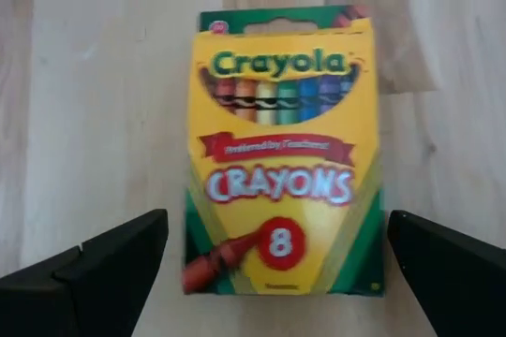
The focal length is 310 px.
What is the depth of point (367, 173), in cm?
10.4
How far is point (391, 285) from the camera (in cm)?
11.1
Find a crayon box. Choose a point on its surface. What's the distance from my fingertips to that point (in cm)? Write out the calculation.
Where the fingertips would meet: at (280, 222), depth ≈ 10.9 cm
Crayon box: at (284, 226), depth ≈ 10.3 cm
Ahead = object depth − fingertip depth = 10.3 − 10.9 = -0.6 cm
Right of the fingertips ≈ 0.1 cm
Down from the fingertips ≈ 0.0 cm
Distance = √(ahead² + right² + down²) = √((-0.6)² + 0.1² + 0.0²) = 0.6 cm
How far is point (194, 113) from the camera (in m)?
0.114
